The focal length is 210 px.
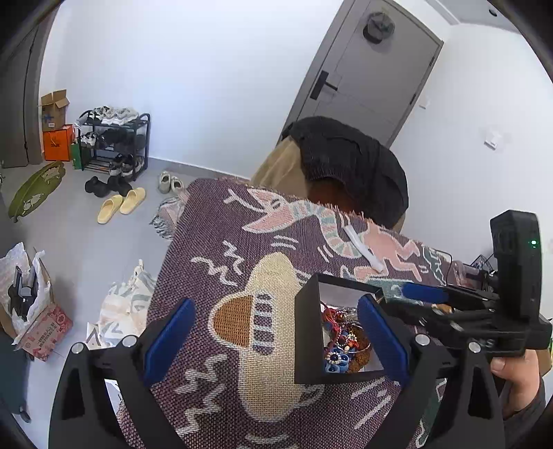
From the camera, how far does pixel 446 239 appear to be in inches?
36.59

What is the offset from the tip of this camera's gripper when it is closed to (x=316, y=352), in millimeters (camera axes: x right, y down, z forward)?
(37, 74, 46)

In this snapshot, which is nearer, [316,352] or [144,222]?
[316,352]

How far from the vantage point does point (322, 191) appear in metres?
0.577

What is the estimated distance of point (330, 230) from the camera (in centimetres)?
40.9

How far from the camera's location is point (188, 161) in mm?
1586

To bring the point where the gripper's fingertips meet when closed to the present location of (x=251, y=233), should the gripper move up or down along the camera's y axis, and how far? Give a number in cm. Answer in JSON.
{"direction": "up", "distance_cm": 3.9}

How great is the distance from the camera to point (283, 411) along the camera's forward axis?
0.527 ft

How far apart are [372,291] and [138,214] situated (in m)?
1.404

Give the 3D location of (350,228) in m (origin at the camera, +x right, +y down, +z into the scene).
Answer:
(0.153, -0.017, 0.421)

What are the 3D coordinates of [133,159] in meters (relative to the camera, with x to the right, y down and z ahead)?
(-1.080, -0.586, 1.260)

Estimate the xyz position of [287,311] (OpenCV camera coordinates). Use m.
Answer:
(0.013, 0.094, 0.254)

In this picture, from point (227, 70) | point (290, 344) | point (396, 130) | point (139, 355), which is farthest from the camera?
point (396, 130)

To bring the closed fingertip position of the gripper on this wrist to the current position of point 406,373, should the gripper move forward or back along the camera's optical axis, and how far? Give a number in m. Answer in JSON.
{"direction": "back", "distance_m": 0.073}

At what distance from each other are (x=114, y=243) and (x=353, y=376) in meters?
1.304

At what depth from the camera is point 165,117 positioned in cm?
127.7

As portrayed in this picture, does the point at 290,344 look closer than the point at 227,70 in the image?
Yes

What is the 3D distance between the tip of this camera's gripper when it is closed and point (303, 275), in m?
0.182

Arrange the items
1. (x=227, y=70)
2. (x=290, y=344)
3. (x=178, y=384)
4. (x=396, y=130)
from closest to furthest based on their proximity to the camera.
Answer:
(x=178, y=384), (x=290, y=344), (x=227, y=70), (x=396, y=130)

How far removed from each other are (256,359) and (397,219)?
659 millimetres

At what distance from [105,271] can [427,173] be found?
204.1 cm

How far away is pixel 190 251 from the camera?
0.847 ft

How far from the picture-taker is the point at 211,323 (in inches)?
8.15

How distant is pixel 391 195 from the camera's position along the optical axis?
61.9 centimetres

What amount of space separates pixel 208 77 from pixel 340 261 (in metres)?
1.496

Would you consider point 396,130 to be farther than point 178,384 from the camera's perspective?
Yes

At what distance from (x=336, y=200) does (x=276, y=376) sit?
53.4 centimetres
